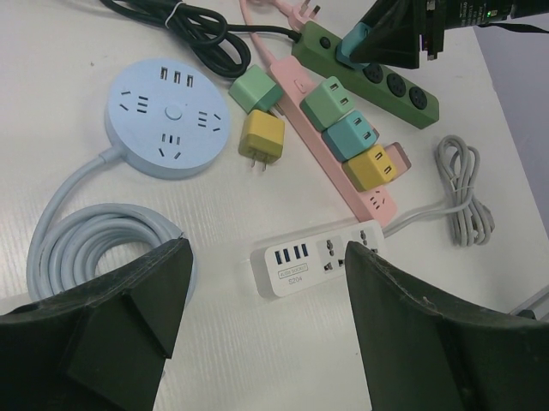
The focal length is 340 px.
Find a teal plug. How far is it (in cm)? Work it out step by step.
Location: (328, 102)
Opposite edges: (309, 118), (345, 89)
Size in pixels = √((345 - 309)² + (118 - 89)²) = 46 px
True size ≈ 4.8 cm
Depth = focal length × true size / size in pixels = 340 × 4.8 / 46 = 35.5 cm
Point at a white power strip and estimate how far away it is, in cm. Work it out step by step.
Location: (296, 265)
Opposite edges: (313, 236), (325, 280)
Size in pixels = √((325 - 313)² + (280 - 236)²) = 46 px
True size ≈ 4.5 cm
Depth = focal length × true size / size in pixels = 340 × 4.5 / 46 = 33.3 cm
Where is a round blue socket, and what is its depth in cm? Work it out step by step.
Location: (166, 119)
Opposite edges: (120, 73), (210, 163)
Size in pixels = √((210 - 120)² + (163 - 73)²) = 127 px
True size ≈ 10.6 cm
Depth = focal length × true size / size in pixels = 340 × 10.6 / 127 = 28.4 cm
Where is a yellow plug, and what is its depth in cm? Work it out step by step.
Location: (369, 170)
Opposite edges: (351, 181), (390, 159)
Size in pixels = √((390 - 351)² + (181 - 159)²) = 45 px
True size ≈ 4.8 cm
Depth = focal length × true size / size in pixels = 340 × 4.8 / 45 = 36.3 cm
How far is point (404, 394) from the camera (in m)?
0.079
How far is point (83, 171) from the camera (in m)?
0.261
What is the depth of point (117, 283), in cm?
9.1
